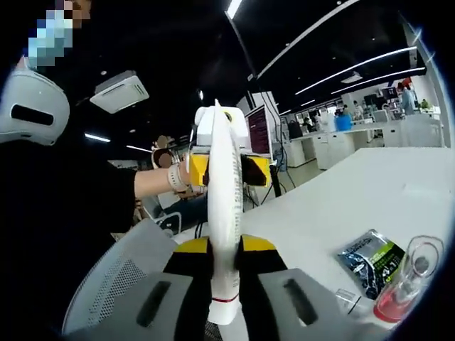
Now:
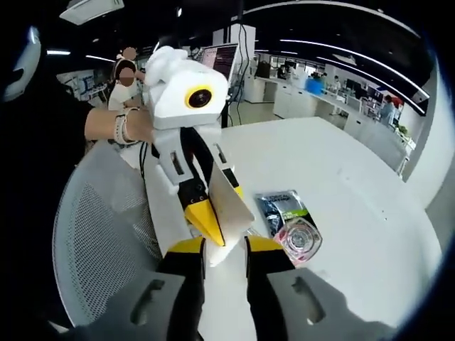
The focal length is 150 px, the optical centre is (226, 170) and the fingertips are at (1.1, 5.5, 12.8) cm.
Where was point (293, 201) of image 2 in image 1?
[375, 241]
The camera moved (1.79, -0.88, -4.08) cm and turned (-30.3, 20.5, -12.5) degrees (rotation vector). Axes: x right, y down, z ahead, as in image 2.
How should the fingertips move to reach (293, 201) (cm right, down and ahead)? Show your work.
In image 1: (375, 241)
Lens distortion: too large to triangulate
Estimated depth ~ 33.7 cm
Right of the camera ~ 16.4 cm
Down from the camera ~ 7.7 cm
Offset = (right, down, depth) - fingertips = (16.4, 7.7, 33.7) - (1.1, 5.5, 12.8) = (15.3, 2.2, 20.9) cm
Between the fingers? no
